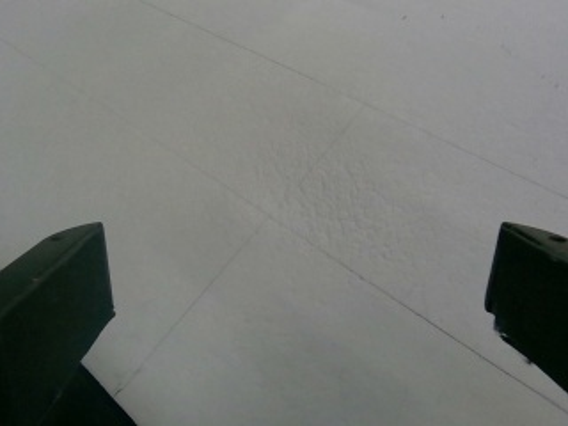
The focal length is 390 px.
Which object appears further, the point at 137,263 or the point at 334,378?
the point at 137,263

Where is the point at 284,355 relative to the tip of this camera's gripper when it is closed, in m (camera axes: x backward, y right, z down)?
(-0.056, -0.002, 0.056)

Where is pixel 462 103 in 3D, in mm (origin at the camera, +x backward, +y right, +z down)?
(-230, 103, -64)

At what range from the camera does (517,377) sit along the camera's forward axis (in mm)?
161

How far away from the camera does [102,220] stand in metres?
0.206

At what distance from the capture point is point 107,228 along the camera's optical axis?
0.670ft

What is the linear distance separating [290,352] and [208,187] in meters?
0.097

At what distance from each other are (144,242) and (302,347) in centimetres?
9.6

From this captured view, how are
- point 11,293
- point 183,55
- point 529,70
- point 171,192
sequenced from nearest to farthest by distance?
point 11,293 < point 171,192 < point 529,70 < point 183,55

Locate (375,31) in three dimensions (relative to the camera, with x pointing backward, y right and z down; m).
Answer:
(-0.264, 0.062, -0.123)

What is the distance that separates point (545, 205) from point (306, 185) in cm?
11.8

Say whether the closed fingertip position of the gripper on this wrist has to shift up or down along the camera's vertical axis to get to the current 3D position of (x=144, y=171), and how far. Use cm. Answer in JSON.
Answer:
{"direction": "up", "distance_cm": 3.1}

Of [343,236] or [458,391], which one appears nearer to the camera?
[458,391]

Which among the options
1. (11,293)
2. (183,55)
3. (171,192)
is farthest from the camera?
(183,55)

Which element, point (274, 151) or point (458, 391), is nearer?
point (458, 391)

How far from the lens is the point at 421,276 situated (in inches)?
7.20

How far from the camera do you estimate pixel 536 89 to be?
23.2 centimetres

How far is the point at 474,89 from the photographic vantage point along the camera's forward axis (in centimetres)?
23.4

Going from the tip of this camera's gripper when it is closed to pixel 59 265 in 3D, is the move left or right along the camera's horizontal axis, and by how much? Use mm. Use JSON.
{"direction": "left", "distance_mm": 44}

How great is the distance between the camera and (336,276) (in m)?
0.185

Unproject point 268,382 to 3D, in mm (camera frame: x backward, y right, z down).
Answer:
(-164, -7, 72)

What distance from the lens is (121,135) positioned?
23.4 cm

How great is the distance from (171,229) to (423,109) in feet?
0.523

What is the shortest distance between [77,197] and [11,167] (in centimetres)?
5.5

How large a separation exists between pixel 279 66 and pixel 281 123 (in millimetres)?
49

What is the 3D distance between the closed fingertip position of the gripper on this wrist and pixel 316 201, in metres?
0.094

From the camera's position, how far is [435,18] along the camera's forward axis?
0.266 m
